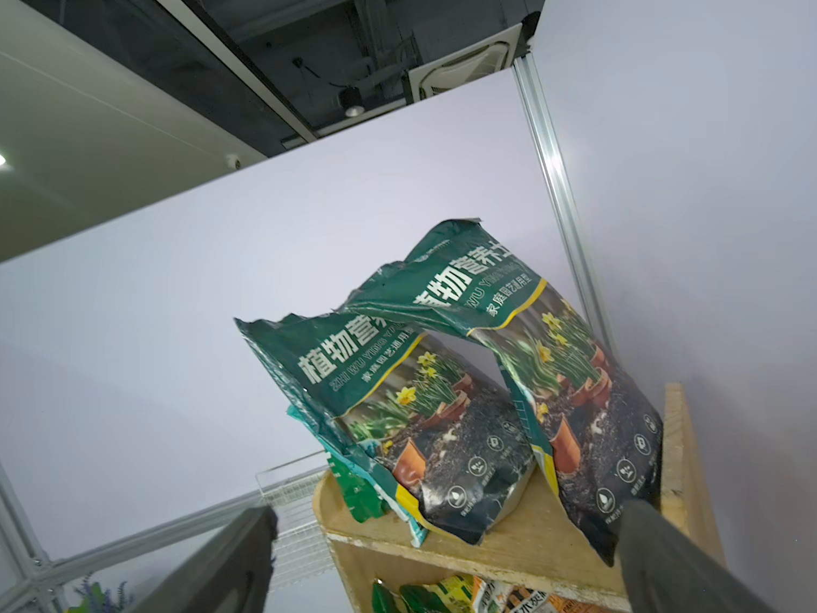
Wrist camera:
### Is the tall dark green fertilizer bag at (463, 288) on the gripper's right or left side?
Right

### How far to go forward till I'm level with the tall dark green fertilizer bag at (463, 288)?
252 millimeters

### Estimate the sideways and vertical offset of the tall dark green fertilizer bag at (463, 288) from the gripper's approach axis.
18 millimeters right and 43 millimeters down

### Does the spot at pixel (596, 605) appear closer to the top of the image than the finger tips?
No

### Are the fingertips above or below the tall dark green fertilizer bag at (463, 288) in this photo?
Below

